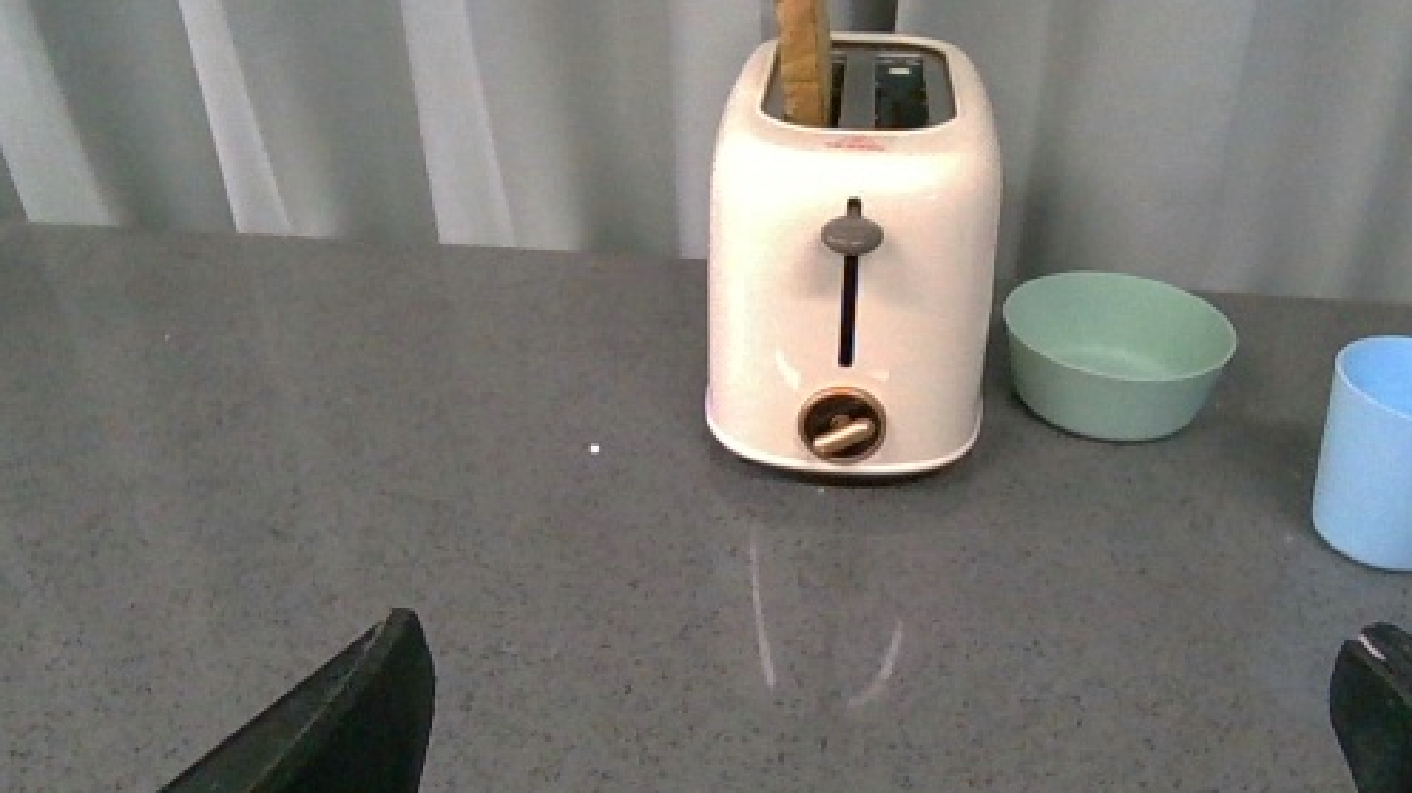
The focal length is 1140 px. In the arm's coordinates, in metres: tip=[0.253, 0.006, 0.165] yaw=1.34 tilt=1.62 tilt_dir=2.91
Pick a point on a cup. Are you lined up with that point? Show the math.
Cup: at (1402, 444)
Going straight down, the gripper lands: below the picture
Error right in the picture ≈ 0.254 m
Error up in the picture ≈ 0.325 m
Picture right, in the arm's axes = (cos(yaw), sin(yaw)) = (cos(1.34), sin(1.34)) = (0.229, 0.973)
Picture up, in the arm's axes = (-sin(yaw), cos(yaw)) = (-0.973, 0.229)
Move = error right * picture right + error up * picture up = 0.254 * (0.229, 0.973) + 0.325 * (-0.973, 0.229) = (-0.258, 0.322) m
New position = tip + move = (0.253, 0.006) + (-0.258, 0.322) = (-0.005, 0.328) m
Length of the move = sqrt((-0.258)^2 + 0.322^2) = 0.413 m
Lined up (within 0.02 m)? 0.413 >= 0.02, so no
